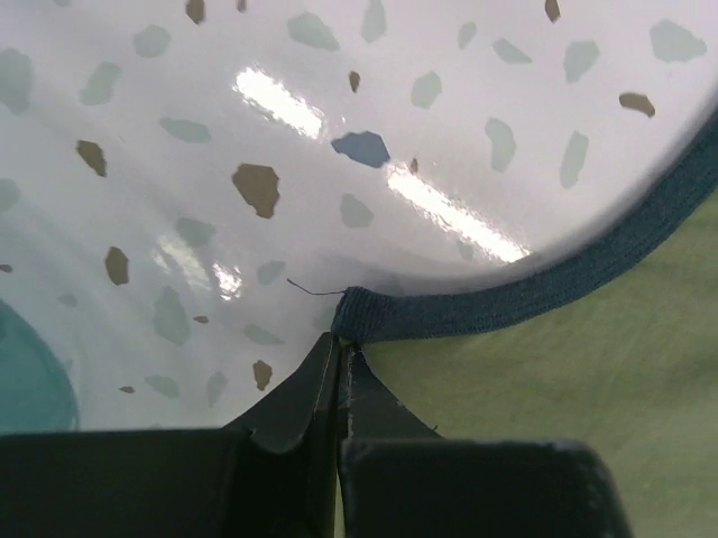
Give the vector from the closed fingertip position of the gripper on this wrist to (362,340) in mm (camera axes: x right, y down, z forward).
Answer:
(7, 0, 13)

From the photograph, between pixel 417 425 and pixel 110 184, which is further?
pixel 110 184

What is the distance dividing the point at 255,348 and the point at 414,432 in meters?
0.104

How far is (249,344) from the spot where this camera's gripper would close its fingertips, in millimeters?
40

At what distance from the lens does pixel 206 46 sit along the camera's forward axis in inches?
5.52

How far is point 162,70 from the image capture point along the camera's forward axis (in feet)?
0.464

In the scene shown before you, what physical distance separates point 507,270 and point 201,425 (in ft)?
0.437

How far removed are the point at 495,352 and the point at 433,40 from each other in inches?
4.44

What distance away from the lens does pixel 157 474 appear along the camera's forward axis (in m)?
0.031

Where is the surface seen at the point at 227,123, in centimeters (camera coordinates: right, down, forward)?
(-4.7, -5.0, 14.6)

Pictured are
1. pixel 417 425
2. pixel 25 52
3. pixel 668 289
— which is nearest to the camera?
pixel 417 425

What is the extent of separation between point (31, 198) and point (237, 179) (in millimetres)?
71

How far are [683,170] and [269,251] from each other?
0.151 meters

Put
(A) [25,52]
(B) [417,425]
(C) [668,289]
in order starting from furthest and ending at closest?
(C) [668,289], (A) [25,52], (B) [417,425]

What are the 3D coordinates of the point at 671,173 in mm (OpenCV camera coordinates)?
(110, -36, 156)

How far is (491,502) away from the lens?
0.031 m

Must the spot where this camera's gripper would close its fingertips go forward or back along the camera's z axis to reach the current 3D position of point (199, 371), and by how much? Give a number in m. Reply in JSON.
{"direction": "forward", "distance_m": 0.019}

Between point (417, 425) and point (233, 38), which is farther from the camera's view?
point (233, 38)

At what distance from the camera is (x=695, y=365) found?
0.550 feet

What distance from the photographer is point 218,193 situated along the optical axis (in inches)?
5.96

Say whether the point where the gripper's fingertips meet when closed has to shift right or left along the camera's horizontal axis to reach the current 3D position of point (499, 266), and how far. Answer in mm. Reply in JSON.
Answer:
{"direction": "right", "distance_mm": 58}

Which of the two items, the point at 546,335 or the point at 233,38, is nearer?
the point at 233,38

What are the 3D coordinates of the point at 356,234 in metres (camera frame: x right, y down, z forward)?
(-0.004, -0.014, 0.157)

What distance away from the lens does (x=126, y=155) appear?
14.7 centimetres

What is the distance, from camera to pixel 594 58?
146mm

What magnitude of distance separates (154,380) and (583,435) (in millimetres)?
171

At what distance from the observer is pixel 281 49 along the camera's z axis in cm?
14.1
